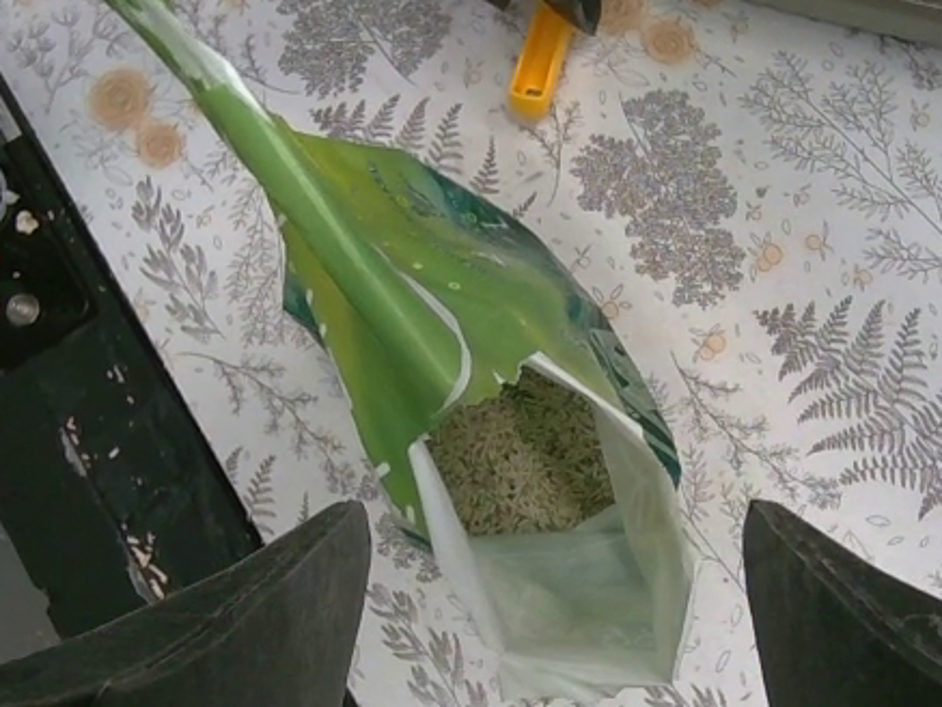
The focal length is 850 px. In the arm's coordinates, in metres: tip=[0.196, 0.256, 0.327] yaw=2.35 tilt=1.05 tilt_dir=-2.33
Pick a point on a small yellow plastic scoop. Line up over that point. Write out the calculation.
Small yellow plastic scoop: at (550, 33)
Going straight down, the gripper lands at: (590, 543)
Offset right in the image ~ -0.025 m
Offset up in the image ~ 0.285 m
Image right, in the arm's axes = (cos(yaw), sin(yaw)) = (cos(2.35), sin(2.35)) = (-0.703, 0.711)
Image up, in the arm's axes = (-sin(yaw), cos(yaw)) = (-0.711, -0.703)
Move = offset right * image right + offset up * image up = -0.025 * (-0.703, 0.711) + 0.285 * (-0.711, -0.703) = (-0.185, -0.218) m
Goal = tip + move = (0.196, 0.256) + (-0.185, -0.218) = (0.011, 0.038) m
Length of the move = sqrt((-0.185)**2 + (-0.218)**2) = 0.286 m
Lined up before moving (within 0.02 m)? 0.286 >= 0.02, so no
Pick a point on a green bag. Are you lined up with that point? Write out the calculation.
Green bag: at (483, 292)
Going straight down, the gripper lands at: (590, 543)
Offset right in the image ~ -0.032 m
Offset up in the image ~ 0.078 m
Image right, in the arm's axes = (cos(yaw), sin(yaw)) = (cos(2.35), sin(2.35)) = (-0.703, 0.711)
Image up, in the arm's axes = (-sin(yaw), cos(yaw)) = (-0.711, -0.703)
Move = offset right * image right + offset up * image up = -0.032 * (-0.703, 0.711) + 0.078 * (-0.711, -0.703) = (-0.033, -0.078) m
Goal = tip + move = (0.196, 0.256) + (-0.033, -0.078) = (0.163, 0.178) m
Length of the move = sqrt((-0.033)**2 + (-0.078)**2) = 0.085 m
Lined up (within 0.02 m)? 0.085 >= 0.02, so no
